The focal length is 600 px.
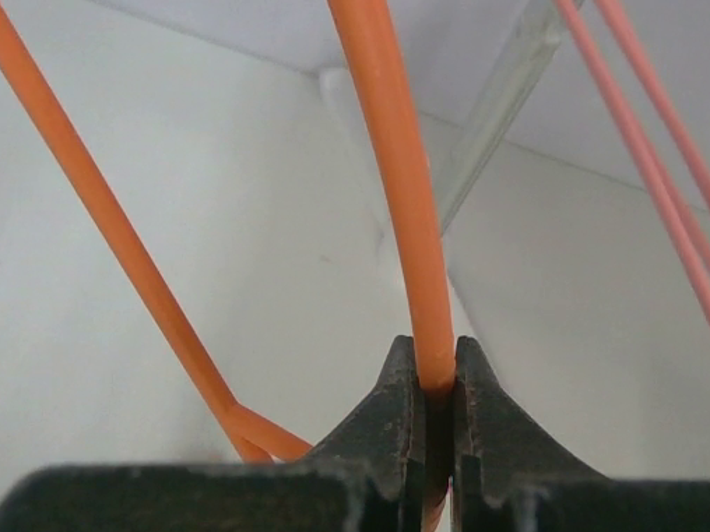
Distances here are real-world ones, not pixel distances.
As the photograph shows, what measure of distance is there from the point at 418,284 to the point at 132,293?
0.390 m

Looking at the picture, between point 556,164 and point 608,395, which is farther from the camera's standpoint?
point 556,164

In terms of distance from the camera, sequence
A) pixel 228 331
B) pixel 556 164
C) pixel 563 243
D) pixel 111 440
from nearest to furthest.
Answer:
pixel 111 440, pixel 228 331, pixel 563 243, pixel 556 164

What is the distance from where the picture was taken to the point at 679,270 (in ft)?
1.789

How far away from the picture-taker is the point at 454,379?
110 mm

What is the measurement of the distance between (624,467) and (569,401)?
67 millimetres

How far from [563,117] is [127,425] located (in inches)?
16.76

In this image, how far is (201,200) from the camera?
19.37 inches

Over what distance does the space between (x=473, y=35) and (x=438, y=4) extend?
0.123 ft

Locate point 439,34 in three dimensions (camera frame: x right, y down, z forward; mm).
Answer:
(69, -187, 483)

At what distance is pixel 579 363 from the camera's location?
485 millimetres

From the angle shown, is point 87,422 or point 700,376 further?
point 700,376

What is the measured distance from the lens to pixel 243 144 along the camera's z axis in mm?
520

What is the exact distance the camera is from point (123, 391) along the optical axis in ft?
1.389

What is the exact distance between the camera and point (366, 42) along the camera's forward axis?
0.273 ft

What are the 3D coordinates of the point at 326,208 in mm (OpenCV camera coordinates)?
(-21, -47, 508)

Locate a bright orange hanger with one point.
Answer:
(389, 151)

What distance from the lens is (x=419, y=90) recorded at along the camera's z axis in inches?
21.35
